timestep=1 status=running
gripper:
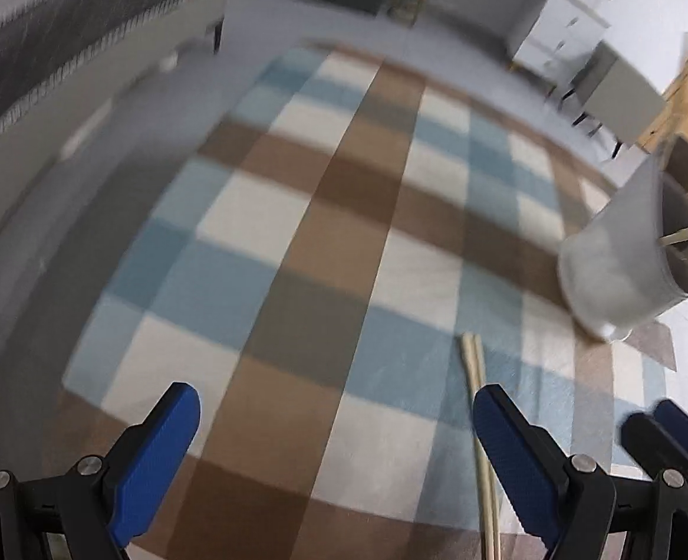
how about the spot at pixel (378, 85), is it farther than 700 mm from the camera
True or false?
false

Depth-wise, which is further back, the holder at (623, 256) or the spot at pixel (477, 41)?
spot at pixel (477, 41)

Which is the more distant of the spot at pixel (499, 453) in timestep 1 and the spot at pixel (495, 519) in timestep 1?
spot at pixel (495, 519) in timestep 1

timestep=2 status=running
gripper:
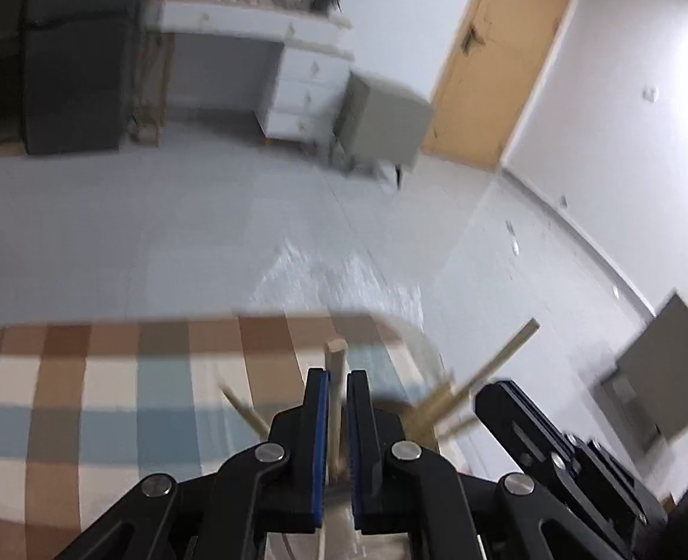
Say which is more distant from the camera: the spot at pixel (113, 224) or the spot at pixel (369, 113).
spot at pixel (369, 113)

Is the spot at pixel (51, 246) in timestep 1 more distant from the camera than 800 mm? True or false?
false

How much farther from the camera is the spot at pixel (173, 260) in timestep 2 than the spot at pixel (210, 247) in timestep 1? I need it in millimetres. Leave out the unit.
755

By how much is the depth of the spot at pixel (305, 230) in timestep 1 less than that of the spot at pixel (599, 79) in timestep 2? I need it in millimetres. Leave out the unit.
1662

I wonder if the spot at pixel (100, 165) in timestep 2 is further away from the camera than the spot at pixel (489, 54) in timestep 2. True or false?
false

